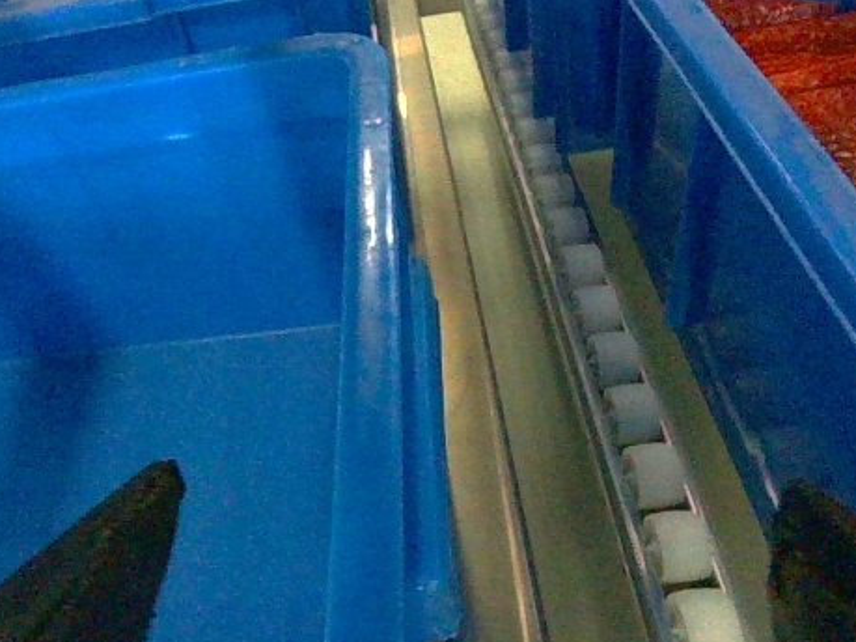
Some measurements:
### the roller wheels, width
That'd be about 2.5 cm.

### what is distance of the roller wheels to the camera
Somewhere near 36.9 cm.

